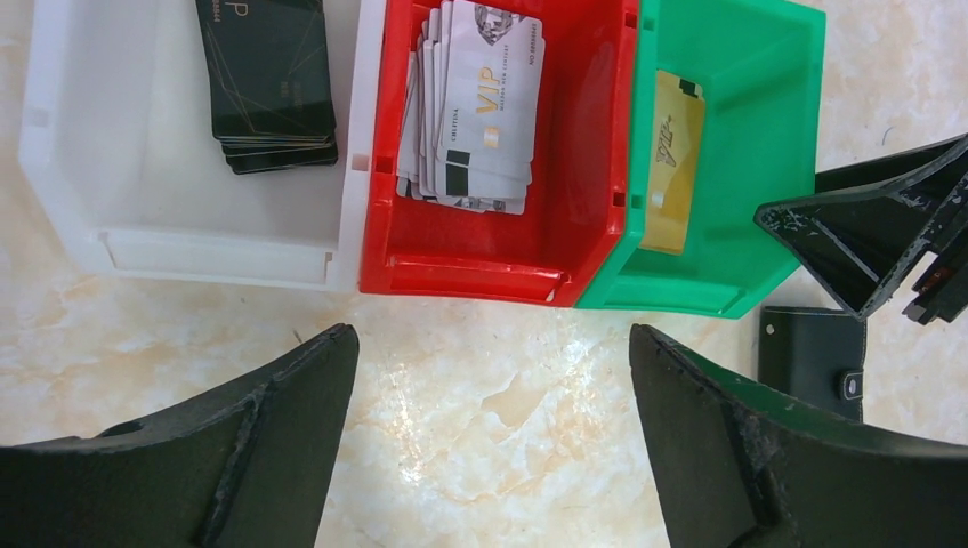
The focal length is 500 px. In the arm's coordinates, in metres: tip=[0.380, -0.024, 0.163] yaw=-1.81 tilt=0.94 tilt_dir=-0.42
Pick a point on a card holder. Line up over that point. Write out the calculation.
Card holder: pixel (812, 337)
Where the gripper would land: (431, 317)
Offset right in the image ≈ 0.257 m
Offset up in the image ≈ -0.015 m
Image right, in the arm's axes = (cos(yaw), sin(yaw)) = (cos(-1.81), sin(-1.81)) = (-0.237, -0.972)
Image up, in the arm's axes = (-sin(yaw), cos(yaw)) = (0.972, -0.237)
Move = offset right * image right + offset up * image up = 0.257 * (-0.237, -0.972) + (-0.015) * (0.972, -0.237) = (-0.075, -0.246) m
Target = tip + move = (0.380, -0.024) + (-0.075, -0.246) = (0.305, -0.270) m
Distance to move = sqrt((-0.075)^2 + (-0.246)^2) = 0.257 m
Lined up before moving (within 0.02 m)? 0.257 >= 0.02, so no
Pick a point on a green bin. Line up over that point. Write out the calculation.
Green bin: pixel (741, 46)
Where the gripper would land: (431, 317)
Offset right in the image ≈ 0.183 m
Offset up in the image ≈ 0.167 m
Image right, in the arm's axes = (cos(yaw), sin(yaw)) = (cos(-1.81), sin(-1.81)) = (-0.237, -0.972)
Image up, in the arm's axes = (-sin(yaw), cos(yaw)) = (0.972, -0.237)
Move = offset right * image right + offset up * image up = 0.183 * (-0.237, -0.972) + 0.167 * (0.972, -0.237) = (0.119, -0.217) m
Target = tip + move = (0.380, -0.024) + (0.119, -0.217) = (0.499, -0.241) m
Distance to move = sqrt(0.119^2 + (-0.217)^2) = 0.247 m
Lined up before moving (within 0.02 m)? 0.247 >= 0.02, so no
